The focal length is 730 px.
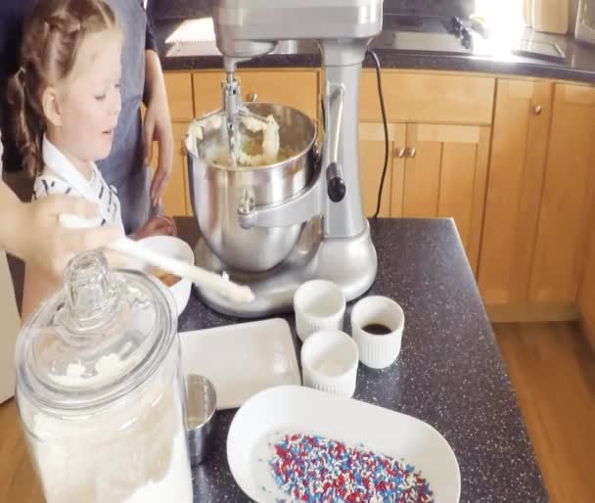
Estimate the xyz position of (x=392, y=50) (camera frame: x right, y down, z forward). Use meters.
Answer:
(0.26, -0.55, 1.99)

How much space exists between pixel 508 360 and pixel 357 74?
1470mm

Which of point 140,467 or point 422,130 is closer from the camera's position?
point 140,467

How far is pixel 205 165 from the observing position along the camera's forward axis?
0.92 m

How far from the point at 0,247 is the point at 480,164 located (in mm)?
1592

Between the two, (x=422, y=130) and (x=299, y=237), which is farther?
(x=422, y=130)

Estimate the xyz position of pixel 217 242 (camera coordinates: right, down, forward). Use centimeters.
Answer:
(-11, -1, 99)

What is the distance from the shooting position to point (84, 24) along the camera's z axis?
1021 mm

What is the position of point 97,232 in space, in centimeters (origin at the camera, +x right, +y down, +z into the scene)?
(-19, -2, 68)

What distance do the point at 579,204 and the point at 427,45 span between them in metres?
0.63

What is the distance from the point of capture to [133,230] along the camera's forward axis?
52.2 inches

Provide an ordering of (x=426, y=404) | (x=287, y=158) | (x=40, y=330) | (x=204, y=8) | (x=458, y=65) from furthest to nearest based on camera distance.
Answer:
(x=204, y=8) → (x=458, y=65) → (x=287, y=158) → (x=426, y=404) → (x=40, y=330)

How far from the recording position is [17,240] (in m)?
0.73

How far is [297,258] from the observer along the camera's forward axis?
3.42ft

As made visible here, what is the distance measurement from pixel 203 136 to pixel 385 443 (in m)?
0.49

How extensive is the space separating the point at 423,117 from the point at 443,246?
0.94 m

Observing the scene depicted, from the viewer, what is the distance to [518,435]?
2.69 feet

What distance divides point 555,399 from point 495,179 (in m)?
0.64

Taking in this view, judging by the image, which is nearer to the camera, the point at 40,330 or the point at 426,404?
the point at 40,330

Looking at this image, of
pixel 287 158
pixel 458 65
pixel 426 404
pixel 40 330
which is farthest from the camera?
pixel 458 65

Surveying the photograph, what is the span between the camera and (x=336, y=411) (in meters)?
0.83

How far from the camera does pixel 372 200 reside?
2.20 m

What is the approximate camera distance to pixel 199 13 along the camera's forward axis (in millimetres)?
2340
